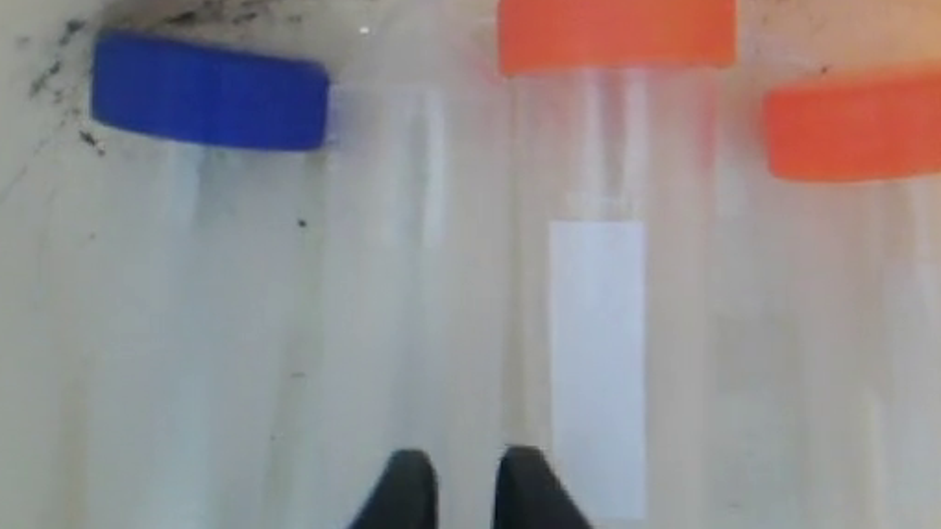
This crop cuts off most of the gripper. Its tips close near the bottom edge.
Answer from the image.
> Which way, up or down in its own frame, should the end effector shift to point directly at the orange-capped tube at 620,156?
It's up.
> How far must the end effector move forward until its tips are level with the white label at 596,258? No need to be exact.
1 inch.
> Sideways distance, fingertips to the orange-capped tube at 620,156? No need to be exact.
Right 1 inch.
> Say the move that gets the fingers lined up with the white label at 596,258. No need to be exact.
Right 1 inch, up 1 inch.
